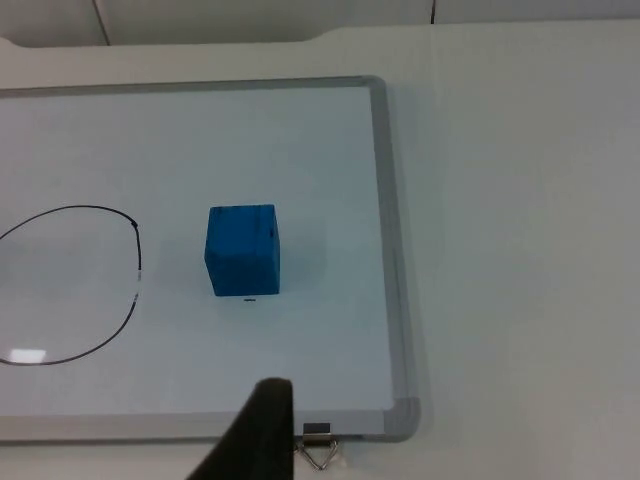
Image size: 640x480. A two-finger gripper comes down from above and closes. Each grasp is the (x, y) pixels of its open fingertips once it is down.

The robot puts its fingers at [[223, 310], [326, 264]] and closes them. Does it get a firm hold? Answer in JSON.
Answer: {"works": false, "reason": "slips"}

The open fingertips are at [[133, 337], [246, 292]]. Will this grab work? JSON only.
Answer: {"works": false, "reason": "finger_hits_object"}

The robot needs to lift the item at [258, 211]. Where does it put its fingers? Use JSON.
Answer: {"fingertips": [[199, 258], [292, 253]]}

